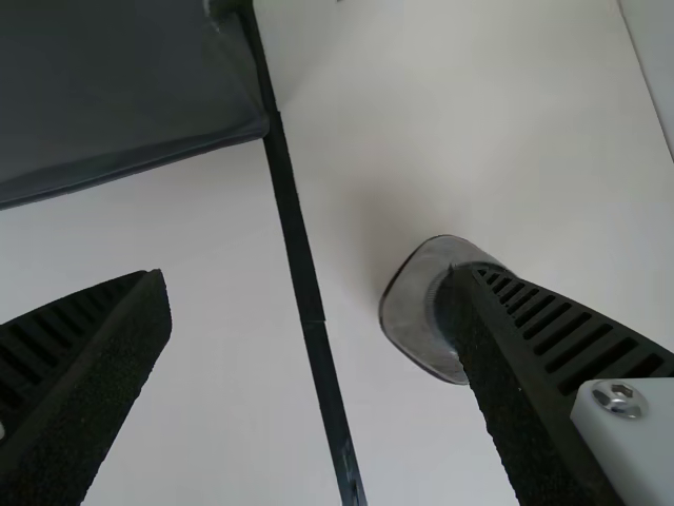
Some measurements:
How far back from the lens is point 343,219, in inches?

roughly 13.2 in

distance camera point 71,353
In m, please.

roughly 0.079 m

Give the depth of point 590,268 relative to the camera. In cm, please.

roughly 31.9 cm

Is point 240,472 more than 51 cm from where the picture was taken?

no

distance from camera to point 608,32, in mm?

roughly 342 mm

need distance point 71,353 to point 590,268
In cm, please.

roughly 34.6 cm

